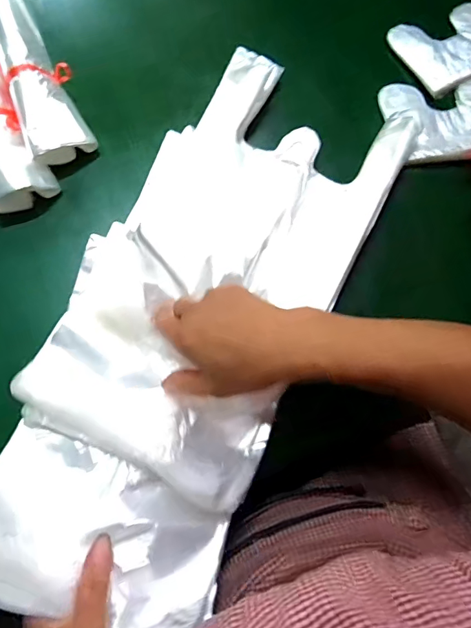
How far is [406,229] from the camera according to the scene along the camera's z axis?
0.456m

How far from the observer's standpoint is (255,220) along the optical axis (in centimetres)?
41.6

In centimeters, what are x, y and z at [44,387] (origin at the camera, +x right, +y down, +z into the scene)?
(-15.5, 5.8, 35.6)

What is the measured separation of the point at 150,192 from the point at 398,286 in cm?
26.5

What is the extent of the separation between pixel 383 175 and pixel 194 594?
1.234 ft

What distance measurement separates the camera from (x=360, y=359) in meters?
0.311

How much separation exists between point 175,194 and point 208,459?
0.252m

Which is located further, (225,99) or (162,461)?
(225,99)

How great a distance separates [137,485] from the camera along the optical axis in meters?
0.374

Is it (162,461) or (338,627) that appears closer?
(338,627)

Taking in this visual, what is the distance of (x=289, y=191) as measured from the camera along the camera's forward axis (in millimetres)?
418

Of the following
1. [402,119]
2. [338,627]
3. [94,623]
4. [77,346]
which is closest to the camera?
[338,627]

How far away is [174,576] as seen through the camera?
36.9 cm

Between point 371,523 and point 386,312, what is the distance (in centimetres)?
18.9

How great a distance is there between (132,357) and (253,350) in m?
0.125

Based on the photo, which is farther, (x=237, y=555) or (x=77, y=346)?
(x=237, y=555)

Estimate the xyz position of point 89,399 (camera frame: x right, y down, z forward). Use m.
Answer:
(-0.119, 0.067, 0.362)

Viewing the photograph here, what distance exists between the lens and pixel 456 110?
0.479 metres

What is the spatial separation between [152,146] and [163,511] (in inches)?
13.86

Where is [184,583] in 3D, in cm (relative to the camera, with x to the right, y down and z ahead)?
(-4.2, 19.9, 36.7)

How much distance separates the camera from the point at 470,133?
46.9 centimetres

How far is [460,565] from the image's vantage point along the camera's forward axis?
27.8 cm

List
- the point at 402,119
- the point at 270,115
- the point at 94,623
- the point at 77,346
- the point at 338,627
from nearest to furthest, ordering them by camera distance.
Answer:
1. the point at 338,627
2. the point at 94,623
3. the point at 77,346
4. the point at 402,119
5. the point at 270,115
